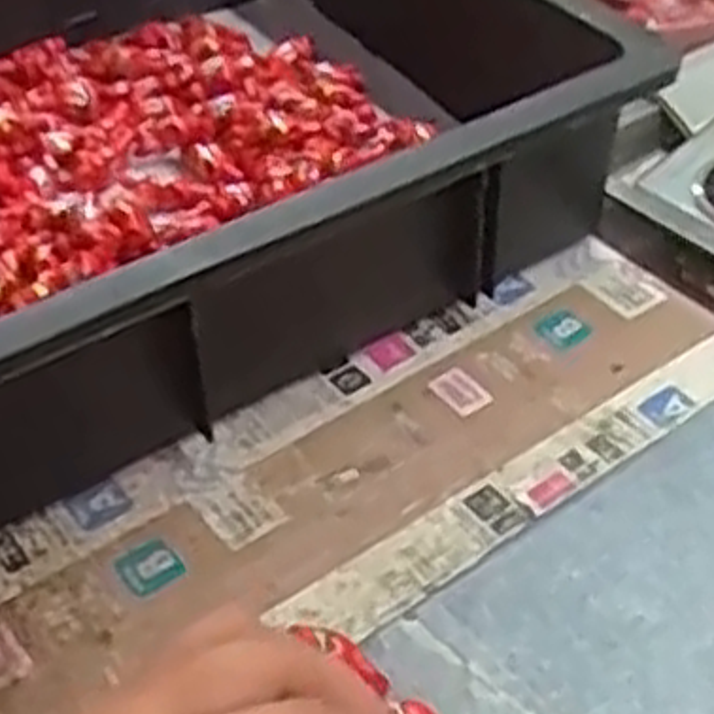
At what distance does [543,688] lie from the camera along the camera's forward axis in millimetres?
405

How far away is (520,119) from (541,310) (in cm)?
9.7

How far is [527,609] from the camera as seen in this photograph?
1.401ft

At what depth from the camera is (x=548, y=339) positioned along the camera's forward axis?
0.524 m

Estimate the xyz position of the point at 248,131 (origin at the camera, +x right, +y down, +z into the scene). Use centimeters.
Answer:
(-4.8, -10.1, 58.8)

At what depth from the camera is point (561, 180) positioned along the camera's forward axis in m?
0.520

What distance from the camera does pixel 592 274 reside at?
552 mm

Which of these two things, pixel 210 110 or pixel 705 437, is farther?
pixel 210 110

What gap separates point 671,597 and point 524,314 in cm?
15.0

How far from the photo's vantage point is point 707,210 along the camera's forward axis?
0.555 m

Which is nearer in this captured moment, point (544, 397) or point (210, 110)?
point (544, 397)

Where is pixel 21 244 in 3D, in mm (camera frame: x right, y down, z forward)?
(-135, -46, 538)

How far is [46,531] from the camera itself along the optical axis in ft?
1.512

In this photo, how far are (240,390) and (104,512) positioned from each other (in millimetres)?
66

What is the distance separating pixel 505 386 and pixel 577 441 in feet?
0.130

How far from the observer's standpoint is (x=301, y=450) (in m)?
0.483

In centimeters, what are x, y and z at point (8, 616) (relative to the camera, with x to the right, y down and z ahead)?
(-11.4, 8.5, 43.9)

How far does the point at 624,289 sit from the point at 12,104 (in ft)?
0.967

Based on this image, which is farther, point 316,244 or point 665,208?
point 665,208

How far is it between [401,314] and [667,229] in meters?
0.126

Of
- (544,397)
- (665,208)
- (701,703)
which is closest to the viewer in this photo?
(701,703)

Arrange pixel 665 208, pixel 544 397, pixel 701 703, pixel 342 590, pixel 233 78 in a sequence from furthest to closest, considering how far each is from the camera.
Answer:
pixel 233 78, pixel 665 208, pixel 544 397, pixel 342 590, pixel 701 703

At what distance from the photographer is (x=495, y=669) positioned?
412mm
